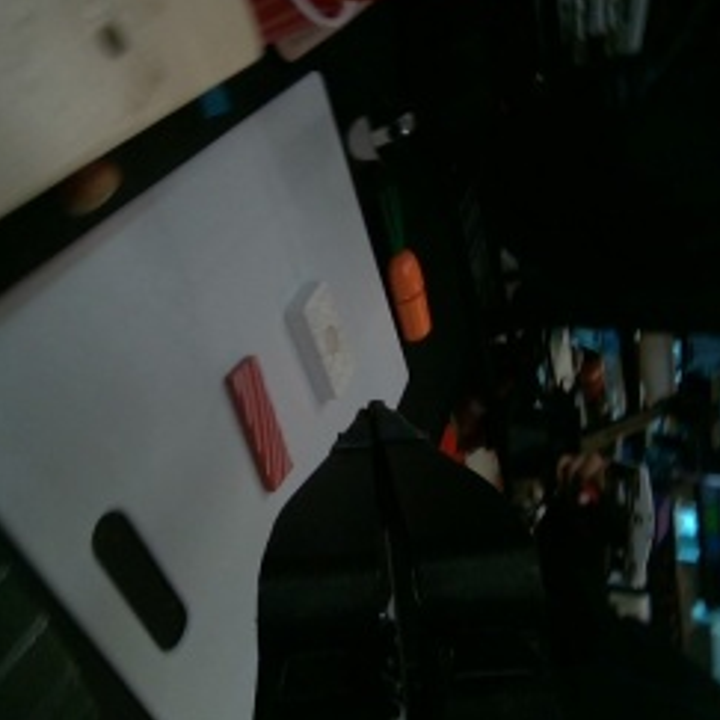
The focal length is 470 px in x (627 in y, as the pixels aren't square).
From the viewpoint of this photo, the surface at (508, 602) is 0.071 metres away.
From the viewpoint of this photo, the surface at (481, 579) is 0.071 metres away.
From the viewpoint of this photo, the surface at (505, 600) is 0.071 metres away.
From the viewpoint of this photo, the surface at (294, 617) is 0.070 metres away.
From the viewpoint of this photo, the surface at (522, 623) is 0.071 metres away.
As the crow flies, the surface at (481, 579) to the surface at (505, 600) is 0.004 metres.
